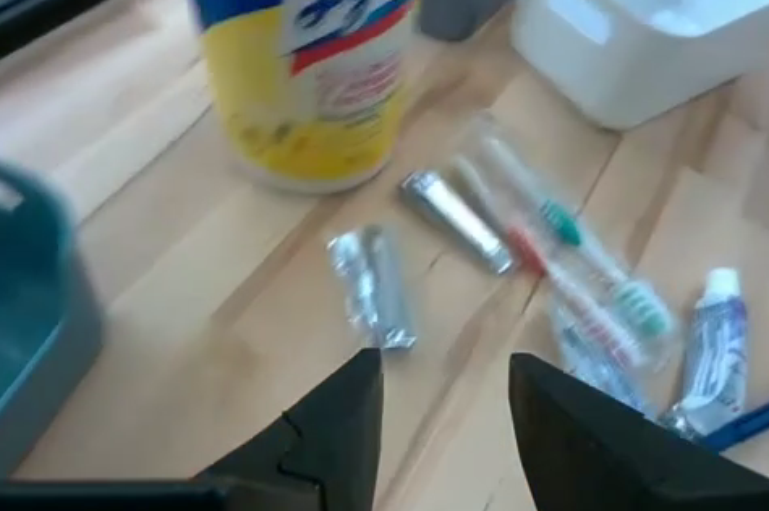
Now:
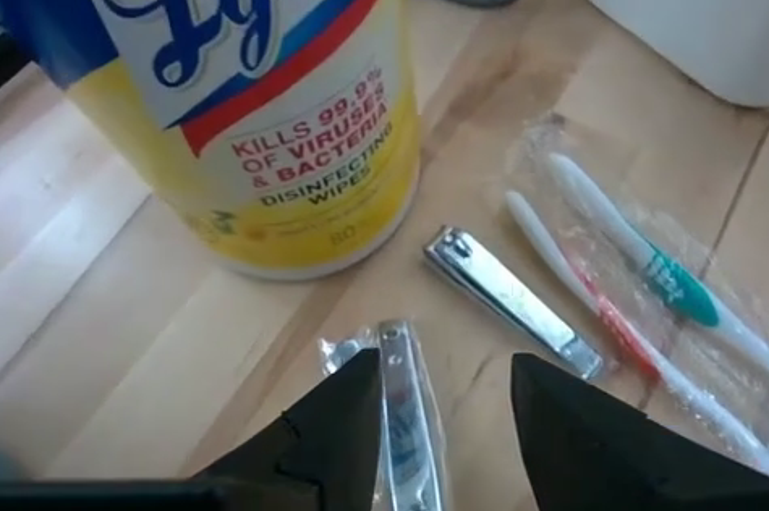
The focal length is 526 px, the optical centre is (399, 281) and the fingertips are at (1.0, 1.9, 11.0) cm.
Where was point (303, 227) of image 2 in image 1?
[332, 145]
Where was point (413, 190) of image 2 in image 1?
[393, 146]
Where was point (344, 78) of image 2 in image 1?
[387, 47]
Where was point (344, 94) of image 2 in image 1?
[384, 58]
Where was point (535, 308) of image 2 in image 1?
[471, 226]
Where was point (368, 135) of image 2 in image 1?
[386, 89]
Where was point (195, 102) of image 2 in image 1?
[309, 40]
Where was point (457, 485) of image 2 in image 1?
[419, 323]
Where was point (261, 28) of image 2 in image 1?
[362, 5]
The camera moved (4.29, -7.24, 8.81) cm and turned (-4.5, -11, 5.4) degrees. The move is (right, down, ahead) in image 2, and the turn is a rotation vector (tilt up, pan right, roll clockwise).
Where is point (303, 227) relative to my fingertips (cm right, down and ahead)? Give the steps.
Same point in image 1: (332, 145)
Lens distortion: small
With the camera's turn undone = (332, 145) rotated by (4.5, 11, -5.4) degrees = (418, 104)
Disparity in y = 104 - 227 = -123 px
Pixels from centre = 104 - 281 = -177 px
Depth = (focal length * move down - pixels from centre * move ahead) / disparity = (526 * (-7.24) - (-177) * 8.81) / (-123) = (-3808.24 - (-1559.37)) / (-123) = -2248.87 / (-123) = 18.3 cm
Right of the camera = (x - centre x) * depth / focal length = (303 - 399) * 18.3 / 526 = -3.3 cm
Down from the camera = (y - centre y) * depth / focal length = (227 - 281) * 18.3 / 526 = -1.9 cm
From the fingertips = (right, down, depth) - fingertips = (-3.3, -1.9, 18.3) - (1.0, 1.9, 11.0) = (-4.3, -3.8, 7.3) cm
If I closed now, would that point be between the fingertips? no
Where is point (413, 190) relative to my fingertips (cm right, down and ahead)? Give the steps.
Same point in image 1: (393, 146)
Lens distortion: small
With the camera's turn undone = (393, 146) rotated by (4.5, 11, -5.4) degrees = (481, 95)
Disparity in y = 95 - 190 = -95 px
Pixels from centre = 95 - 281 = -186 px
Depth = (focal length * move down - pixels from centre * move ahead) / disparity = (526 * (-7.24) - (-186) * 8.81) / (-95) = (-3808.24 - (-1638.66)) / (-95) = -2169.58 / (-95) = 22.8 cm
Right of the camera = (x - centre x) * depth / focal length = (413 - 399) * 22.8 / 526 = 0.6 cm
Down from the camera = (y - centre y) * depth / focal length = (190 - 281) * 22.8 / 526 = -3.9 cm
From the fingertips = (right, down, depth) - fingertips = (0.6, -3.9, 22.8) - (1.0, 1.9, 11.0) = (-0.4, -5.8, 11.8) cm
If I closed now, would that point be between the fingertips? no
